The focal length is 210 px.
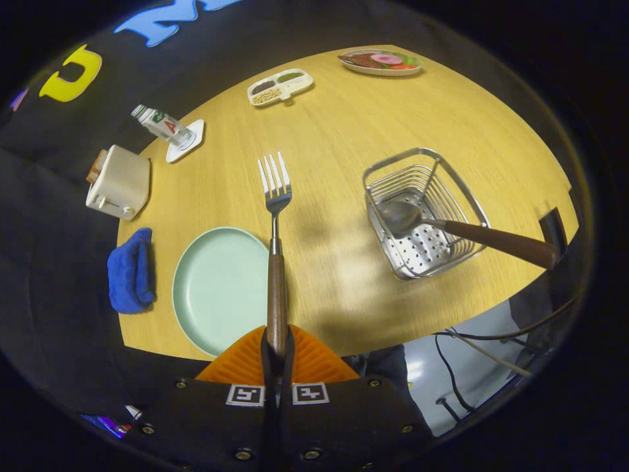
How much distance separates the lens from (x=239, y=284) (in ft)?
0.891

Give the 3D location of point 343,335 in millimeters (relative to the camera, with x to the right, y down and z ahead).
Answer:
(37, 128, 219)

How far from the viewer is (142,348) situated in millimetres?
305

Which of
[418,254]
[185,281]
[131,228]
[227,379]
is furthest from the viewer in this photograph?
[131,228]

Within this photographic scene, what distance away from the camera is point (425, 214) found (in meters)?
0.224

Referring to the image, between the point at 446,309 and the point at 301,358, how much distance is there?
0.182 meters

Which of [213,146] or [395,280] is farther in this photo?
[213,146]

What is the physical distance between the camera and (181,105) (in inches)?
18.60

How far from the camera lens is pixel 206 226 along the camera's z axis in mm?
329

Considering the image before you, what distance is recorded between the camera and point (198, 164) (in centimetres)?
39.2

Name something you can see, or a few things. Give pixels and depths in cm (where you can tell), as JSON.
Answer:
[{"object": "white coaster", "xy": [197, 133], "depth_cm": 42.6}, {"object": "blue cloth", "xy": [132, 269], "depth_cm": 29.6}, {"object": "wire cutlery holder", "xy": [428, 211]}, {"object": "fork", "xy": [275, 207], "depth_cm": 16.5}, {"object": "wooden table", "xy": [339, 131], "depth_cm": 30.1}, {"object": "pale green plate", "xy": [218, 288], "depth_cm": 28.1}]

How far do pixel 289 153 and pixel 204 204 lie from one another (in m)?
0.184

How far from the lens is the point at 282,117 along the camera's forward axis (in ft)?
1.154

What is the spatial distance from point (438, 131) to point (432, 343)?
3.000ft

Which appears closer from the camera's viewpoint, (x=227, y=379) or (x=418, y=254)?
(x=227, y=379)

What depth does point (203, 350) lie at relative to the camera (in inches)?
8.95

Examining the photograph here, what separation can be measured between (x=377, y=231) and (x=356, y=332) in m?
0.132

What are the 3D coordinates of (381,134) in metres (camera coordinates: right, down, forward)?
(0.105, -0.172, 0.277)
